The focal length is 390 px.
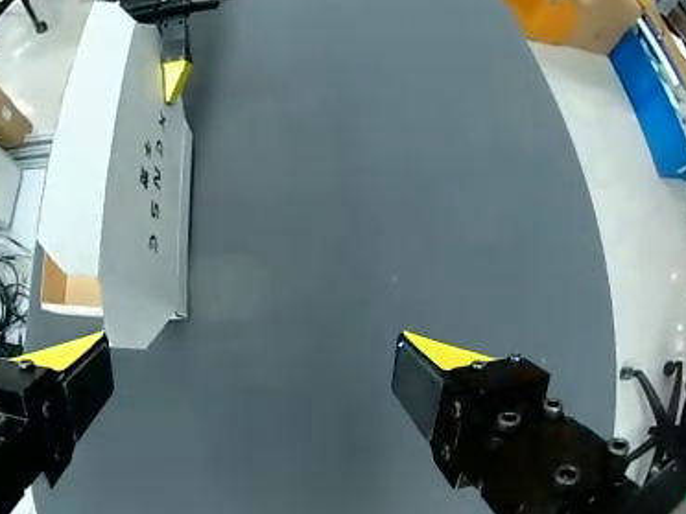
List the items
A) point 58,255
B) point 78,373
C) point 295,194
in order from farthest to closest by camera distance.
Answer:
point 295,194, point 58,255, point 78,373

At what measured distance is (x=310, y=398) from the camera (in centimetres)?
34.4

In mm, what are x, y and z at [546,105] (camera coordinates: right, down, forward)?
(316, -206, 492)

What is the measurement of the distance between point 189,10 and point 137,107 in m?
0.129

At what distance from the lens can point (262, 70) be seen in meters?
0.426

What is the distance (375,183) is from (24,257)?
1.093 m

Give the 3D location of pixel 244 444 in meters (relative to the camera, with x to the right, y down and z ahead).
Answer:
(-0.082, 0.177, 0.323)

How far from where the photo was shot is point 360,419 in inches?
13.65

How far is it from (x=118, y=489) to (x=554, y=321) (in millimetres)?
492

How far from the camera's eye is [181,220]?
0.325 m

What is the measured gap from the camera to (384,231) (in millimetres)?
397

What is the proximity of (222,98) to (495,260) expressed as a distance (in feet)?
1.184

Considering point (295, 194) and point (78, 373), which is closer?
point (78, 373)

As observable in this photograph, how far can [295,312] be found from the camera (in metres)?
0.362

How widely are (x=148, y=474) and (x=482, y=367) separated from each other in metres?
0.348

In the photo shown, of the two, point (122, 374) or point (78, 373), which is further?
point (122, 374)

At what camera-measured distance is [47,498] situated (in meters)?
0.263

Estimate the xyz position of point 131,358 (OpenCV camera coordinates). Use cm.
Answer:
(-19.4, 10.3, 32.2)

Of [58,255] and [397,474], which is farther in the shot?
[397,474]

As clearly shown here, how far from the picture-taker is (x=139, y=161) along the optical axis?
0.226 meters

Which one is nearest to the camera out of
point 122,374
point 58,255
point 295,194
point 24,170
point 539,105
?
point 58,255

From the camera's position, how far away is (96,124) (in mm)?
173

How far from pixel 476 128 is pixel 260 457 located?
440mm
